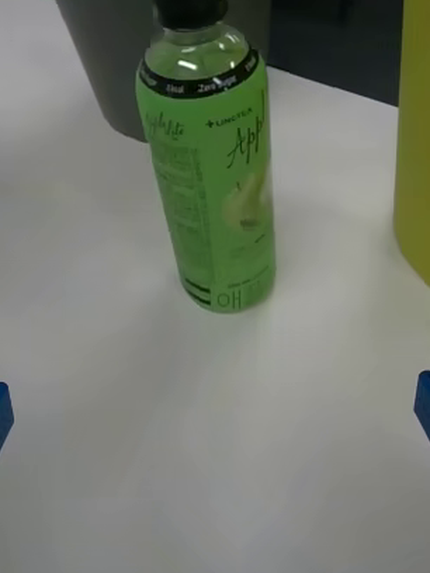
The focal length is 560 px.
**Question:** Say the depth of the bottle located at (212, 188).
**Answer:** 267mm

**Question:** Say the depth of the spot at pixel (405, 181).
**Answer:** 329mm

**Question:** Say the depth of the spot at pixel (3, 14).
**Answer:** 668mm

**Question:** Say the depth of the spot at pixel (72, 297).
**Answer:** 378mm

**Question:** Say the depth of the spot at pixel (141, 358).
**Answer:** 342mm

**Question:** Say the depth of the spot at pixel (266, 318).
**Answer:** 351mm

